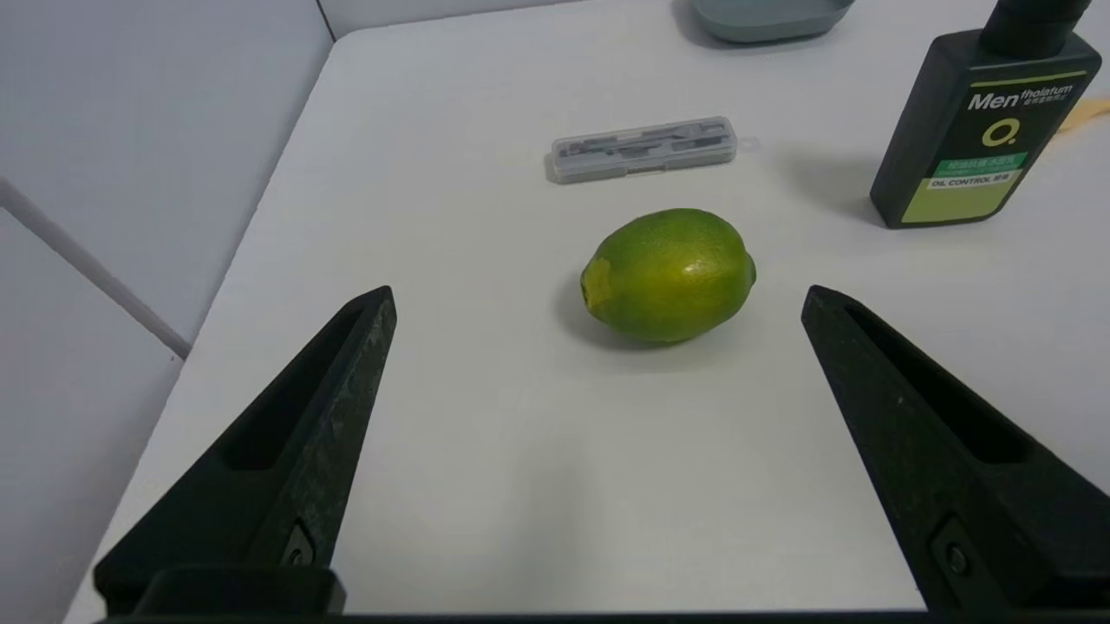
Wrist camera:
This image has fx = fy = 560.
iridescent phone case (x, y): no iridescent phone case in view
